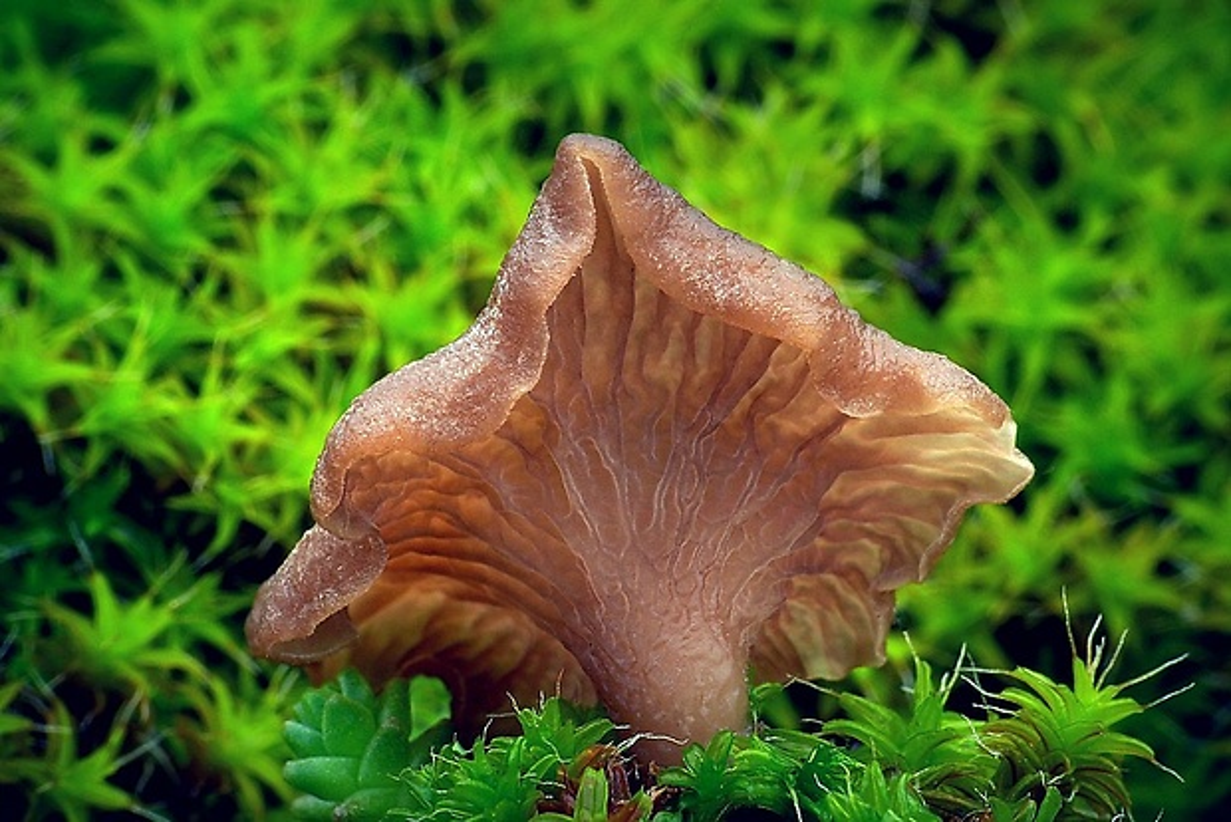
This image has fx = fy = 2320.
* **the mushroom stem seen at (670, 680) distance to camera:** 0.08 m
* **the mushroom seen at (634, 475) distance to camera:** 0.08 m
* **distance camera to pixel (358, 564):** 0.08 m
